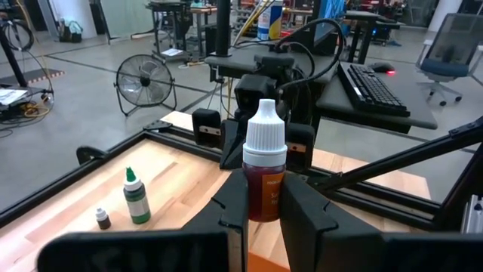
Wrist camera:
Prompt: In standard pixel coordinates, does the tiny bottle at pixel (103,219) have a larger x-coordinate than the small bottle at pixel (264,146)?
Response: no

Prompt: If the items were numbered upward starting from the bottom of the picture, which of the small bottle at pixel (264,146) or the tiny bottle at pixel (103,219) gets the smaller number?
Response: the tiny bottle

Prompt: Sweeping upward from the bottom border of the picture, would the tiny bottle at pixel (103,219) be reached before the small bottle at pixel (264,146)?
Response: yes

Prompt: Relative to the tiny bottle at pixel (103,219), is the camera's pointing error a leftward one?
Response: no

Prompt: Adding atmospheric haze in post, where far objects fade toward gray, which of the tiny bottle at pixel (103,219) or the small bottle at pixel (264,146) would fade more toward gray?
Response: the tiny bottle

